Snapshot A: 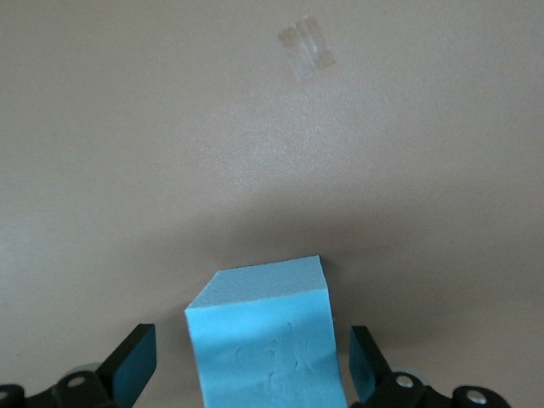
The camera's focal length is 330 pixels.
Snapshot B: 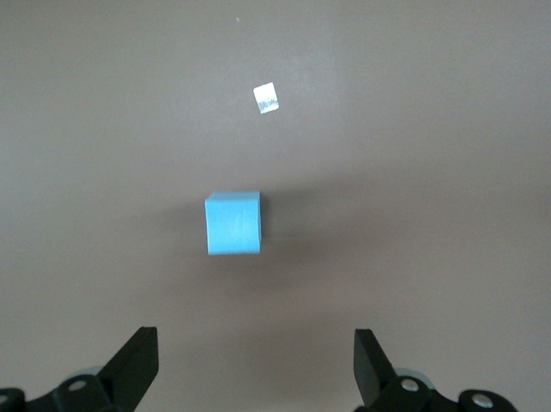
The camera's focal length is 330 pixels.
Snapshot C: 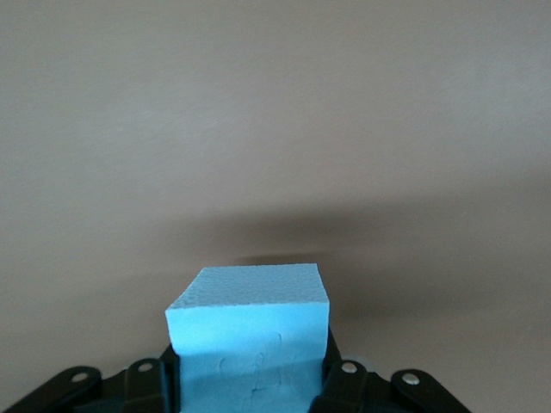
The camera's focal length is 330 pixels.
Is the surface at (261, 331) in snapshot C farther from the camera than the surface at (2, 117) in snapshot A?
Nope.

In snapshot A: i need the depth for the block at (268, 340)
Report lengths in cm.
12.8 centimetres.

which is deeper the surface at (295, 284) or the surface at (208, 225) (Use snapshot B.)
The surface at (295, 284).

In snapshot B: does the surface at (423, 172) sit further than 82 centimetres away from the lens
Nope.

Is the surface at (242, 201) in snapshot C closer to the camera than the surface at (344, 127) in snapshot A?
Nope.

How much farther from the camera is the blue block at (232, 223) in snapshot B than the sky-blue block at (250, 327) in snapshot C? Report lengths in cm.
26.4 centimetres.

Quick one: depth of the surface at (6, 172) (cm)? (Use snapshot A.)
19.1 centimetres.

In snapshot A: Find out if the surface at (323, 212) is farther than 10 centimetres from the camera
Yep.

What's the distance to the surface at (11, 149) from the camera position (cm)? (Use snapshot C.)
21.4 centimetres.

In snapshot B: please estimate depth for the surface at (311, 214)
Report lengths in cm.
43.6 centimetres.

